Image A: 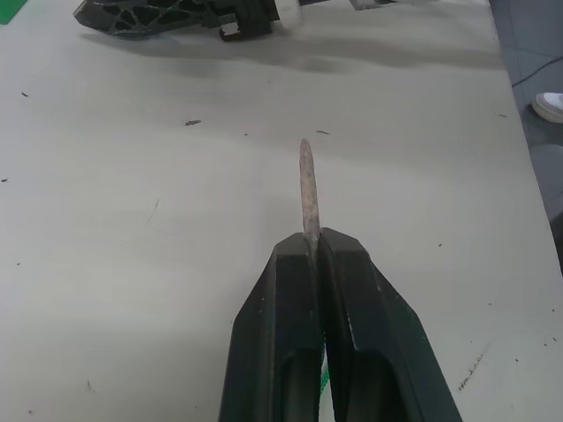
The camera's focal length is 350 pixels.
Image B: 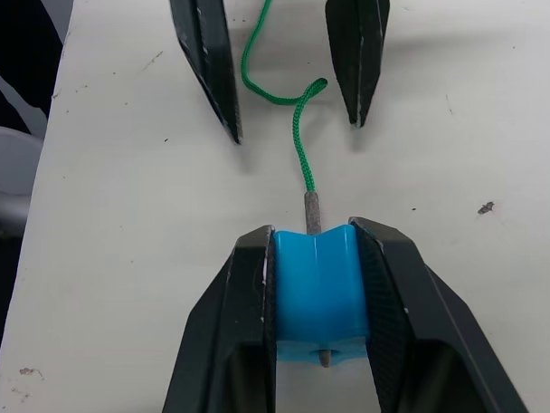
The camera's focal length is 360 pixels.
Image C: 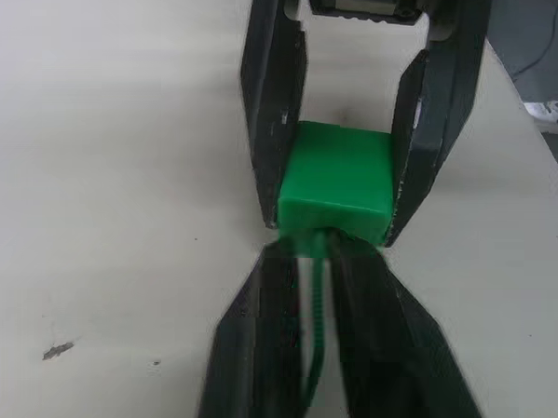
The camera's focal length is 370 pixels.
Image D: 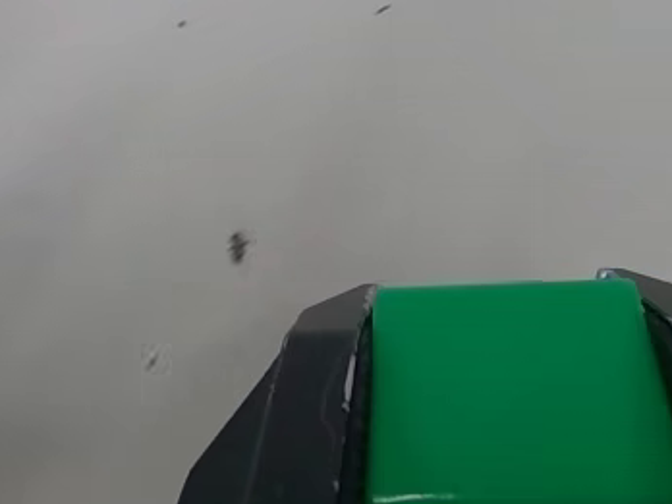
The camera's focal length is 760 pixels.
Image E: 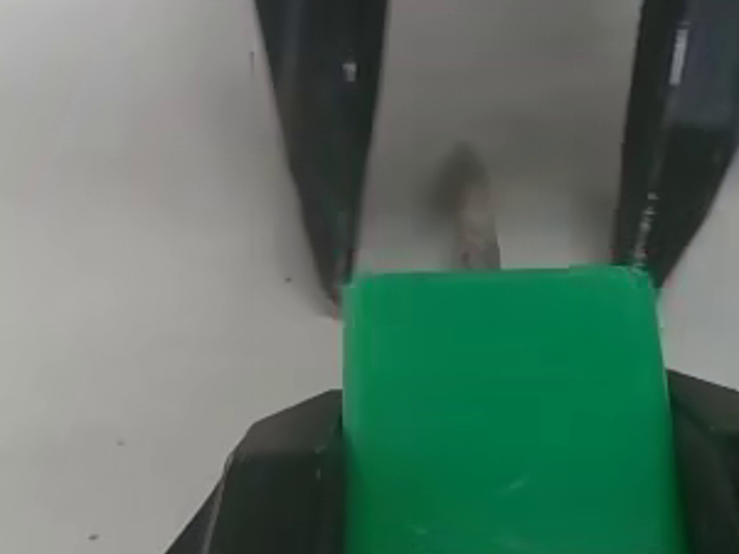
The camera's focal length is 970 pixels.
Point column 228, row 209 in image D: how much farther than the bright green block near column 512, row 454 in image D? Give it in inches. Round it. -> 3 inches
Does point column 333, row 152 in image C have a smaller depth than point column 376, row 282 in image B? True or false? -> False
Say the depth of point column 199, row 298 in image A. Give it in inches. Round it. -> 5 inches
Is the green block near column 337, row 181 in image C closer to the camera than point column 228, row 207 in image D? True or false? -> True
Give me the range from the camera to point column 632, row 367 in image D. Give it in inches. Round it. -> 3 inches
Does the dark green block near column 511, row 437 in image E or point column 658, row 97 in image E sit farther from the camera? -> Point column 658, row 97 in image E
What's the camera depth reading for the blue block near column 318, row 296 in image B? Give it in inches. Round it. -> 3 inches
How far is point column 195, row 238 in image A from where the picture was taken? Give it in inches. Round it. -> 5 inches
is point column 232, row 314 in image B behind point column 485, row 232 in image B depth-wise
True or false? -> False
